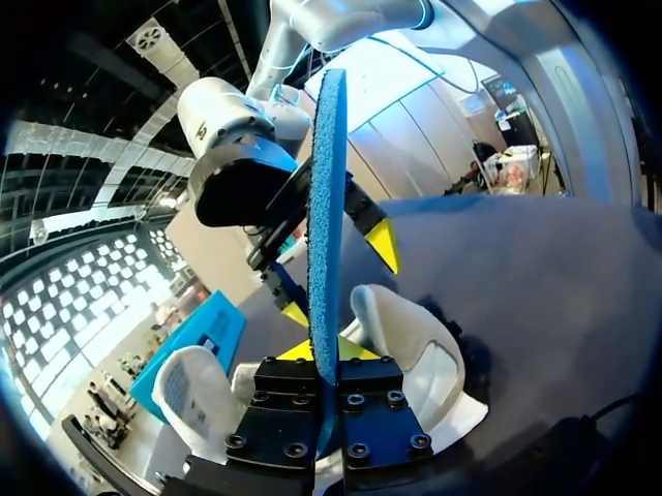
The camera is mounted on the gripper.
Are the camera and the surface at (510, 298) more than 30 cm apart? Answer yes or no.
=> No.
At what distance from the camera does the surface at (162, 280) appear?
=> Roughly 526 cm.
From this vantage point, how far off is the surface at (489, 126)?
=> Maybe 173 cm.
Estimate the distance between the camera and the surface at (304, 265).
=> Estimated at 77 cm.
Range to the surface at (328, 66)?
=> 136 cm.
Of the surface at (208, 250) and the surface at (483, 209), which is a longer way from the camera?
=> I think the surface at (208, 250).
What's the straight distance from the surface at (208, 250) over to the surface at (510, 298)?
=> Around 266 cm.
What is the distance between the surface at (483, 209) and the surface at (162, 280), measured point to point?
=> I'd say 737 cm.
